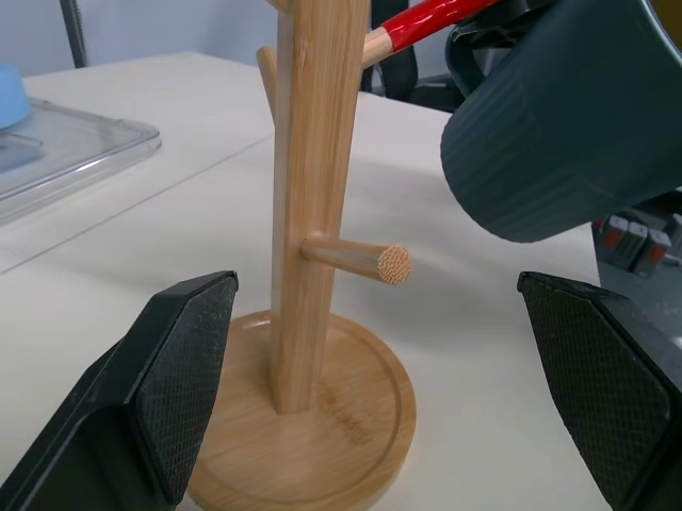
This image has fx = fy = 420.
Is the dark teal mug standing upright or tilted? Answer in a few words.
Tilted
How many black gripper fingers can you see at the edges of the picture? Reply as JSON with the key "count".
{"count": 2}
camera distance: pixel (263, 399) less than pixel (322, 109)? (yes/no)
no
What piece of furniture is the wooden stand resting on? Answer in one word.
Table
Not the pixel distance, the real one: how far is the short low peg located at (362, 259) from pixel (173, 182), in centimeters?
33.6
